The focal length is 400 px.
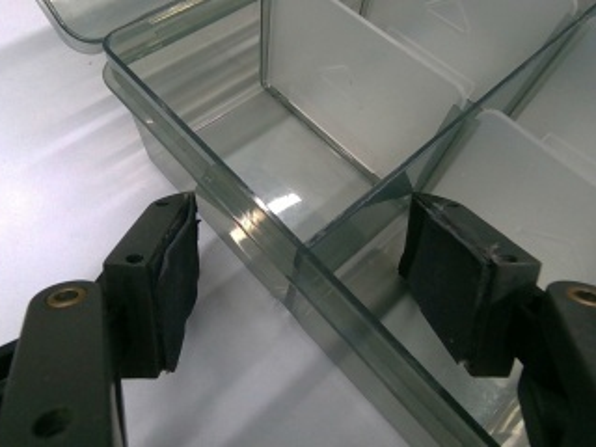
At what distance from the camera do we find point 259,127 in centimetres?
12.9

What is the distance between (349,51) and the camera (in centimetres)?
9.9

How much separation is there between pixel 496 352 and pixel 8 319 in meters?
0.107

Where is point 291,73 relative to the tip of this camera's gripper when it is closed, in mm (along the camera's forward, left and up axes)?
(9, 6, 52)

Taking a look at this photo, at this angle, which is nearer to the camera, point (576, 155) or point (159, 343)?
point (159, 343)

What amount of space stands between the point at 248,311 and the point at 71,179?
0.217 ft

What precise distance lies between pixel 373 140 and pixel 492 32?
1.97 inches

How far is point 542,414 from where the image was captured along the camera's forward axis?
56 millimetres

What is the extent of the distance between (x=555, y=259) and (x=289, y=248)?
2.42 inches

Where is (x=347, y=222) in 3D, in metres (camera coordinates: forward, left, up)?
(0.072, -0.009, 0.000)

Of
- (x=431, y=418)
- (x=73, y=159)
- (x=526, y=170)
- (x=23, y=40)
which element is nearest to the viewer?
(x=431, y=418)

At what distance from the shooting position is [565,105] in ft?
0.387

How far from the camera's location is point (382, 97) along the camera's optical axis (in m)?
0.100

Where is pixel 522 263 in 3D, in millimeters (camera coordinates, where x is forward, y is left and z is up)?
(63, -34, -6)

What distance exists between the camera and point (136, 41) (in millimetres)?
89

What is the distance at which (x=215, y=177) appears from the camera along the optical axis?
0.239ft

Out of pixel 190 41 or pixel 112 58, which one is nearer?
pixel 112 58

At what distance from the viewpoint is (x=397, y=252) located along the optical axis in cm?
11.2

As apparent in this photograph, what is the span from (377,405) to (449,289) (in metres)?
0.037

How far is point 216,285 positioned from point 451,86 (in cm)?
7.2

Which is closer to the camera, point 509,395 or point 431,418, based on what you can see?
point 431,418

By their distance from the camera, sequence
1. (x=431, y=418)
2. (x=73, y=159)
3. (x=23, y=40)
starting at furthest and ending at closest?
1. (x=23, y=40)
2. (x=73, y=159)
3. (x=431, y=418)

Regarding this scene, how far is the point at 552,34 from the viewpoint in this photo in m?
0.110

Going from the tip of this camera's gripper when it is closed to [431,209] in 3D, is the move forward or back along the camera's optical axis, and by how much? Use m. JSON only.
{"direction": "back", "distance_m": 0.032}

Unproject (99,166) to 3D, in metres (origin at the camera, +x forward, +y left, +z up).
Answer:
(0.118, 0.060, 0.017)

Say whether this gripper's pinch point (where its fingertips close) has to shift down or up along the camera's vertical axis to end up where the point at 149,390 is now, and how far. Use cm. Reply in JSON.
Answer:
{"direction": "down", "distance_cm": 3.2}

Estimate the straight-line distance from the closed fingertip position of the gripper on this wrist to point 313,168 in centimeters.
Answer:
2.5
